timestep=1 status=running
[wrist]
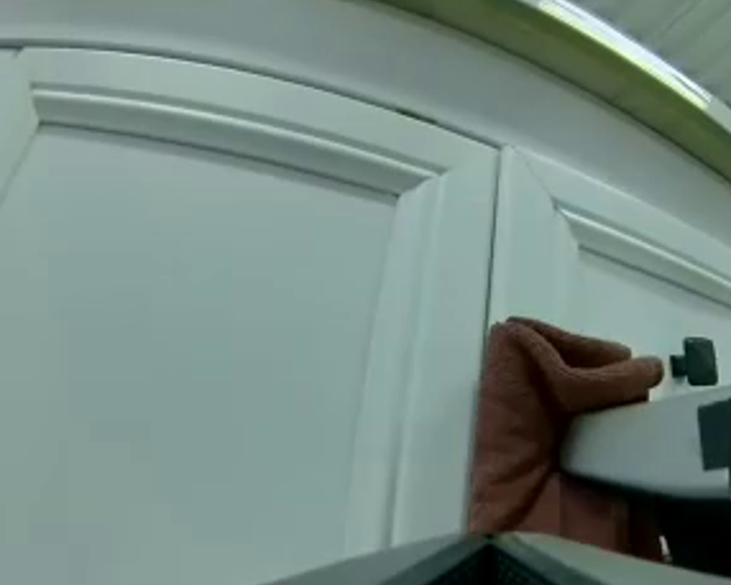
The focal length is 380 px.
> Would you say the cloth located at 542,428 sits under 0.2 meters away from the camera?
yes
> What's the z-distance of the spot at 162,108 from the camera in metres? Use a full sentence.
In this image, the depth of the spot at 162,108 is roughly 0.185 meters.
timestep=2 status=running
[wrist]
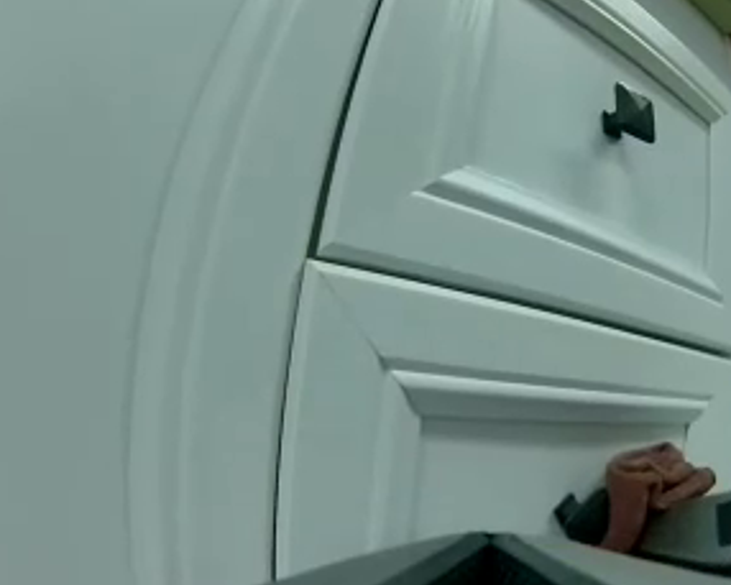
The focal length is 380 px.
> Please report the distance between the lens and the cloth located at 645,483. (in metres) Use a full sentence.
In this image, the depth of the cloth located at 645,483 is roughly 0.140 meters.
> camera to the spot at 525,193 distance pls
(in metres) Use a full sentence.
The z-distance from the camera to the spot at 525,193 is 0.164 meters.
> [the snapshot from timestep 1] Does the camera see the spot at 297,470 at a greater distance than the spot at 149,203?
no
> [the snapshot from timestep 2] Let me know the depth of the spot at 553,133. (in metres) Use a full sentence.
In camera coordinates, the spot at 553,133 has a depth of 0.173 meters.
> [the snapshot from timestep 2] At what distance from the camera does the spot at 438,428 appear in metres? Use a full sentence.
Seen from the camera, the spot at 438,428 lies at a depth of 0.146 meters.
